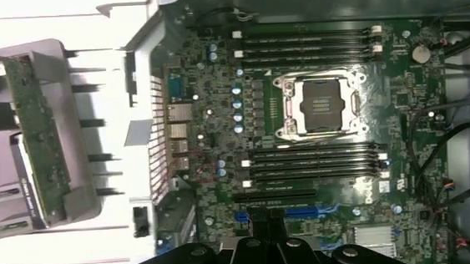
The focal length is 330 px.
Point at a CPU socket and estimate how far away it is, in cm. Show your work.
Location: (320, 101)
Edge pixels: (283, 107), (358, 102)
Size in the image = √((358 − 283)² + (107 − 102)²) = 75 px
Actual size ≈ 8.3 cm
Distance from the camera = focal length × actual size / size in the image = 330 × 8.3 / 75 = 36.5 cm
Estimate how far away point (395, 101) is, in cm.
36.7
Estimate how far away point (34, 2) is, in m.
0.370
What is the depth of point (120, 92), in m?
0.223
